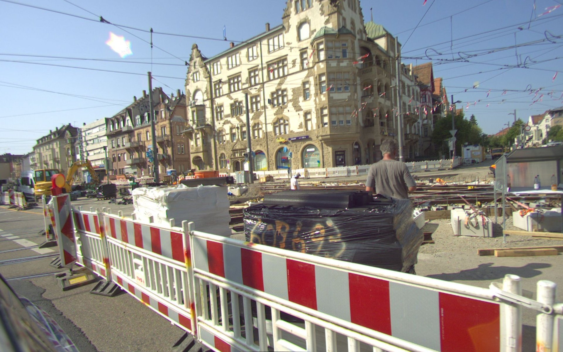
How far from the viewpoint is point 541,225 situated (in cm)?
727

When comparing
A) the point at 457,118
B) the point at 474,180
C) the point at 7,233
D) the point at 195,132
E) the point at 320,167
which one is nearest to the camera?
the point at 7,233

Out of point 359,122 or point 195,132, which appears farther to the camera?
point 195,132

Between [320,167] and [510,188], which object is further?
[320,167]

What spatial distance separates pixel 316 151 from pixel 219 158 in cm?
1744

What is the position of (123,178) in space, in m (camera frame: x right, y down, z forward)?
(-30.62, 0.62, 58.32)

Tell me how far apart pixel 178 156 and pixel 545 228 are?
179ft

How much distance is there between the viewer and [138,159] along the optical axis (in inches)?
2485

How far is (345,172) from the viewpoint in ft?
101

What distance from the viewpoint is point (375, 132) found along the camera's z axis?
35673 mm

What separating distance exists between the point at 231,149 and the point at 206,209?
3205 cm

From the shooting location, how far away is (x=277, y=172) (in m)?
35.3

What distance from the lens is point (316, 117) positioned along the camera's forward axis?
1343 inches

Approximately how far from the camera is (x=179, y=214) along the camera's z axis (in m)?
11.2

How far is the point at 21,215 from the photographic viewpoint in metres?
16.4

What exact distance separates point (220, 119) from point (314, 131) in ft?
57.2

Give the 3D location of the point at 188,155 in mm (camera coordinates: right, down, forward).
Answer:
(-17297, -3808, 57381)

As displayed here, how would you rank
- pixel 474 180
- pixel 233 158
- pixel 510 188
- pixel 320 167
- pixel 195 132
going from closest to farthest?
pixel 510 188 < pixel 474 180 < pixel 320 167 < pixel 233 158 < pixel 195 132

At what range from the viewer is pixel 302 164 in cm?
3636

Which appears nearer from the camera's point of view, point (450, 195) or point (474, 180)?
point (450, 195)

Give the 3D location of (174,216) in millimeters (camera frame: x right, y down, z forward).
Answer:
(-3823, 1507, 10898)

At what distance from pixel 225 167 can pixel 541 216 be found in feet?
136

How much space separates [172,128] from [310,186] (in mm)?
39559
